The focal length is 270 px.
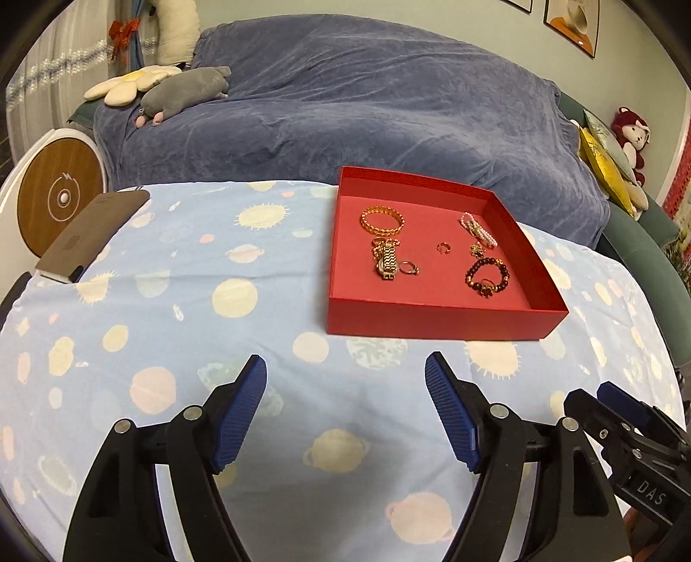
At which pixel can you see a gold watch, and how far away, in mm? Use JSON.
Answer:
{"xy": [387, 261], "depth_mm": 268}

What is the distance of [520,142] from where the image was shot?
0.841m

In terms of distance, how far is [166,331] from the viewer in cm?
20.0

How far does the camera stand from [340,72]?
0.841m

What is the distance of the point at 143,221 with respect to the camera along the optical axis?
0.980 ft

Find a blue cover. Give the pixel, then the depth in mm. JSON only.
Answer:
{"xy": [345, 108], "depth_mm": 788}

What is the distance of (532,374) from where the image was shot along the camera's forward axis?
0.695 feet

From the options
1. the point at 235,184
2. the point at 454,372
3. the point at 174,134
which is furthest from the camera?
the point at 174,134

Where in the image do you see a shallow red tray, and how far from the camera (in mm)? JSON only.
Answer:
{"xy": [445, 322], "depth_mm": 208}

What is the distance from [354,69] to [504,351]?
116.1cm

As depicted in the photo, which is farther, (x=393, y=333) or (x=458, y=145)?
(x=458, y=145)

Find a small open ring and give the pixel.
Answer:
(443, 247)

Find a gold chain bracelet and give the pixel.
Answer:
[382,220]

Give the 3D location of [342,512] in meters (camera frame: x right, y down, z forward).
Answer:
(-0.003, 0.144, 0.130)

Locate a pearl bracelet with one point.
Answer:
(477, 227)

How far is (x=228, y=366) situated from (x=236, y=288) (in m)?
0.082

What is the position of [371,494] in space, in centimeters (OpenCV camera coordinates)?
(1.6, 13.6, 14.0)

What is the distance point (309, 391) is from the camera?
18.8cm

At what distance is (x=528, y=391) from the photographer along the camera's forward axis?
19.9 centimetres

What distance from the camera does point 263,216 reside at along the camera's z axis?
0.323 meters

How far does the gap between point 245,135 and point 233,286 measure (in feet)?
2.236

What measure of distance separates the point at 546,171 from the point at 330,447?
3.621 ft

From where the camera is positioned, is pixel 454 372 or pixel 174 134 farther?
pixel 174 134
